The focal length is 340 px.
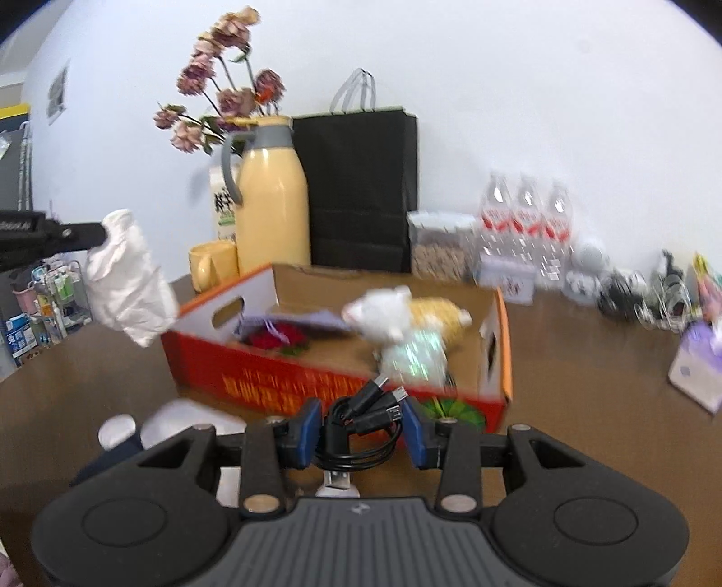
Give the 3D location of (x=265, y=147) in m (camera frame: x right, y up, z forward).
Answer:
(-0.164, 0.303, 0.498)

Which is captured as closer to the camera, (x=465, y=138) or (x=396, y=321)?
(x=396, y=321)

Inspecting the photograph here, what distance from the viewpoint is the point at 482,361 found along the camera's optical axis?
35.8 cm

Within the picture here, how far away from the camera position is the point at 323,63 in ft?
1.946

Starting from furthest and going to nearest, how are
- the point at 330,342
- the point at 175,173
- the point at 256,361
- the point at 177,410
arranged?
the point at 175,173 → the point at 330,342 → the point at 256,361 → the point at 177,410

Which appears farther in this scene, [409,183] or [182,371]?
[409,183]

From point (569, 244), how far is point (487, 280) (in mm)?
198

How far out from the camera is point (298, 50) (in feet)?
1.944

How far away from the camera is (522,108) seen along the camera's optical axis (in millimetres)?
501

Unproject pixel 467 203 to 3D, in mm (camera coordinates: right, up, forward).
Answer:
(215, 250, 630)

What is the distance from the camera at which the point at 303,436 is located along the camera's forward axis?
0.315ft

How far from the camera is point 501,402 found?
203 millimetres

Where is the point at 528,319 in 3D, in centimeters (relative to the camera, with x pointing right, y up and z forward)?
(25.9, 1.0, 47.7)

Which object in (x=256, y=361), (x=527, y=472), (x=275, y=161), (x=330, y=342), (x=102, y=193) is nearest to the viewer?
(x=527, y=472)

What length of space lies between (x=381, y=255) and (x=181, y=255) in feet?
2.459

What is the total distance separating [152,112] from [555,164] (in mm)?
1211

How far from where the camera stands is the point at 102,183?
1041mm

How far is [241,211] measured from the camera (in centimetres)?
53.3

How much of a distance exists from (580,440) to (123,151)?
1528mm

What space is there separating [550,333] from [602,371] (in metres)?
0.107

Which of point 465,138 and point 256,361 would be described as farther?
point 465,138

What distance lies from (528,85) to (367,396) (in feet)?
2.244

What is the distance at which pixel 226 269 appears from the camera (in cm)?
57.6
